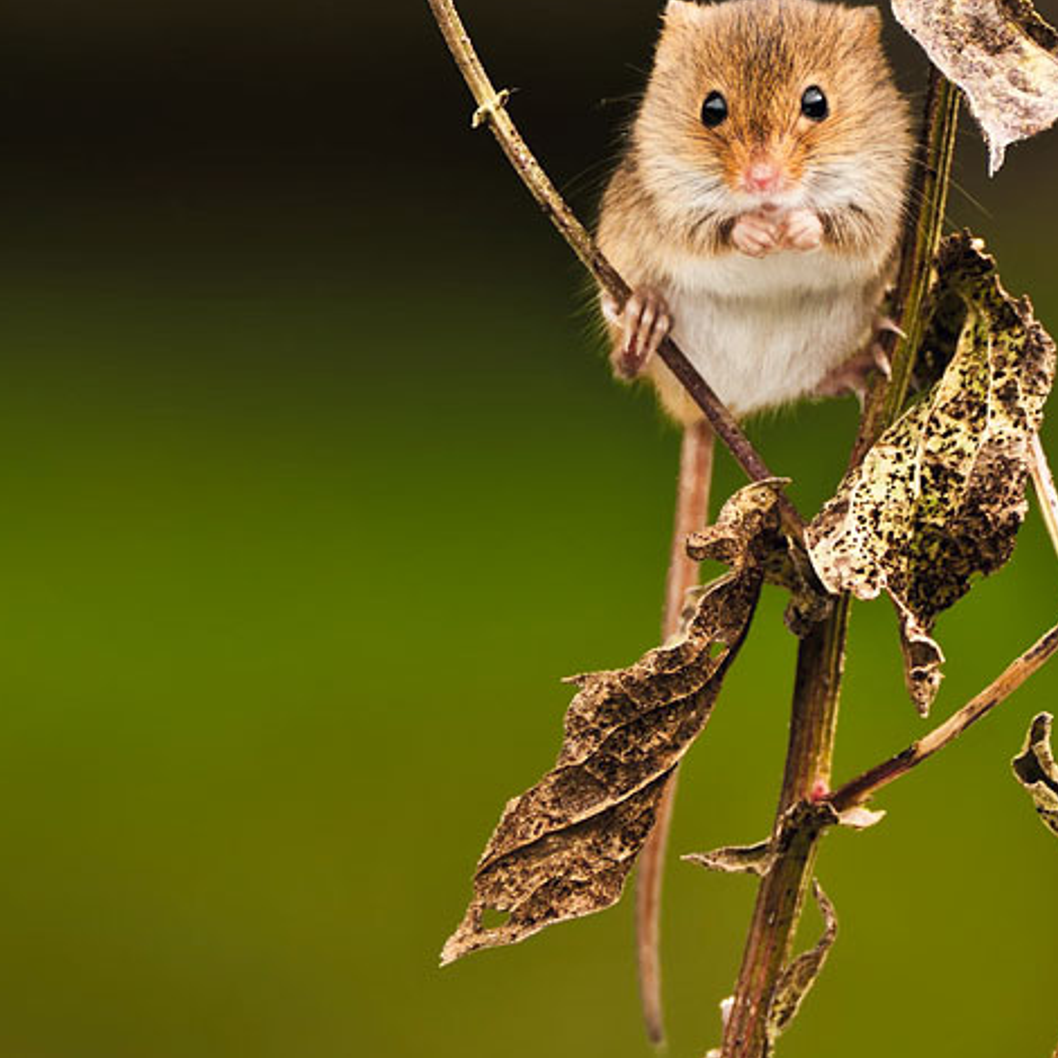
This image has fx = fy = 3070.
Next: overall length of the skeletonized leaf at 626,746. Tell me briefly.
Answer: close to 0.052 m
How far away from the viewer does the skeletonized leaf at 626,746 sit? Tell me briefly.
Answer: Roughly 0.275 m from the viewpoint.
